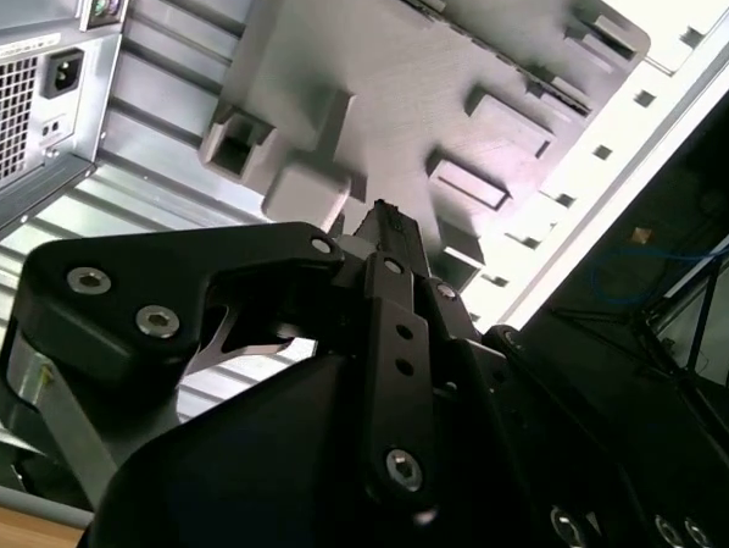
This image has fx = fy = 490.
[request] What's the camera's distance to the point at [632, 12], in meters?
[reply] about 0.279 meters
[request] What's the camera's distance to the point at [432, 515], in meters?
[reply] about 0.065 meters
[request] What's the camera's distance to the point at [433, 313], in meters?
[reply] about 0.120 meters
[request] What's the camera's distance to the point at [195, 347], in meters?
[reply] about 0.077 meters
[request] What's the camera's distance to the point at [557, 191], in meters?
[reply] about 0.342 meters
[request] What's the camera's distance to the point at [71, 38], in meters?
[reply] about 0.231 meters
